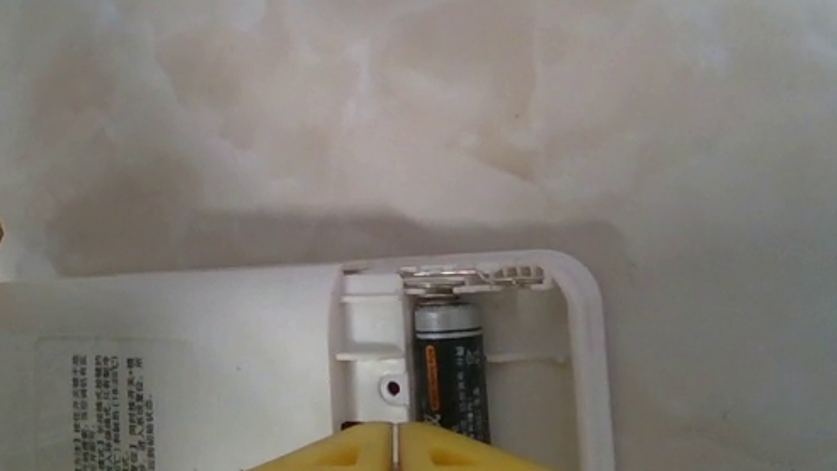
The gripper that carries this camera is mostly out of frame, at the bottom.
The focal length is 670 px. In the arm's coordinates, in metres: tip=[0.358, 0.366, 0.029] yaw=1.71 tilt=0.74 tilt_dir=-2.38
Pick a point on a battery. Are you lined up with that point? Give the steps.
Battery: pixel (448, 330)
Spot straight below the gripper: (445, 433)
Gap right in the image ≈ 0.005 m
Gap up in the image ≈ 0.017 m
Image right, in the arm's axes = (cos(yaw), sin(yaw)) = (cos(1.71), sin(1.71)) = (-0.139, 0.990)
Image up, in the arm's axes = (-sin(yaw), cos(yaw)) = (-0.990, -0.139)
Move = gap right × image right + gap up × image up = 0.005 × (-0.139, 0.990) + 0.017 × (-0.990, -0.139) = (-0.018, 0.003) m
Target = tip + move = (0.358, 0.366) + (-0.018, 0.003) = (0.340, 0.369) m
Distance to move = √((-0.018)² + 0.003²) = 0.018 m
Lined up (within 0.02 m)? 0.018 < 0.02, so yes
